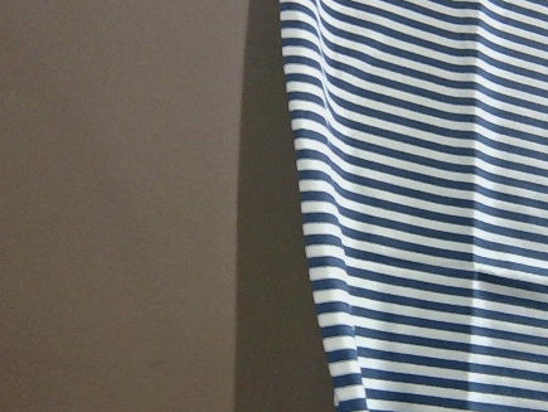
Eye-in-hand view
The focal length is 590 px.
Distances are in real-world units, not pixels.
how far away is the spot at pixel 522,194 from the spot at pixel 166,267
Reply in plain English.
The spot at pixel 522,194 lies at a distance from the spot at pixel 166,267 of about 130 millimeters.
The spot at pixel 129,119 and the spot at pixel 534,120: which of them is farther from the lens? Reply in plain English.
Between the spot at pixel 129,119 and the spot at pixel 534,120, the object deeper in the scene is the spot at pixel 534,120.
Say how far the spot at pixel 401,323 is from the spot at pixel 348,325. Reply in plain English.
The Euclidean distance from the spot at pixel 401,323 to the spot at pixel 348,325 measures 34 millimeters.
Work out which of the spot at pixel 522,194 and the spot at pixel 348,325 is closer to the camera. Reply in plain English.
Depth-wise, of the spot at pixel 522,194 and the spot at pixel 348,325, the nearer is the spot at pixel 348,325.
